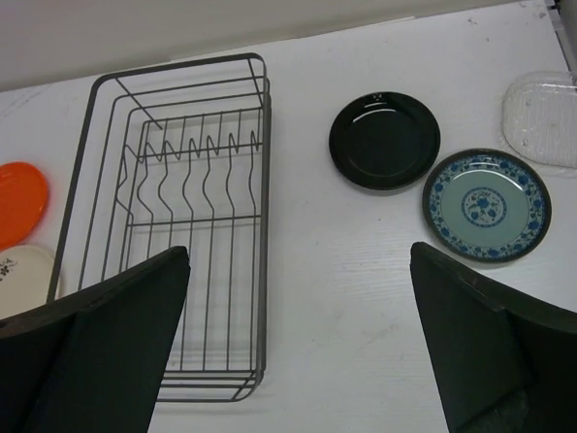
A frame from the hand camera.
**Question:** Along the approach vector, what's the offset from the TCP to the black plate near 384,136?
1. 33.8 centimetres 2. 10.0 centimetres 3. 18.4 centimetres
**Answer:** 1

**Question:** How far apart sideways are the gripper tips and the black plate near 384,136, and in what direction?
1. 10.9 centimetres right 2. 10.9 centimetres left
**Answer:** 1

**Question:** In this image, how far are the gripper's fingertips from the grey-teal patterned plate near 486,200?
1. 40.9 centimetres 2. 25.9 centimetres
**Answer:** 1

